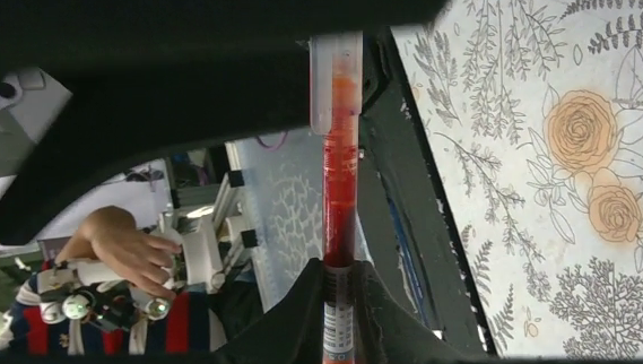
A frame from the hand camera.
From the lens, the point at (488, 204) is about 0.29 m away.
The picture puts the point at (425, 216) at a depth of 0.35 m.
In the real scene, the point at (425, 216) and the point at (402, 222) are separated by 0.03 m, point to point.
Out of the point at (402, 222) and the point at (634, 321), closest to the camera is the point at (634, 321).
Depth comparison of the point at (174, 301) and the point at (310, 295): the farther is the point at (174, 301).
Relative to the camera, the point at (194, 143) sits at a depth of 0.15 m.
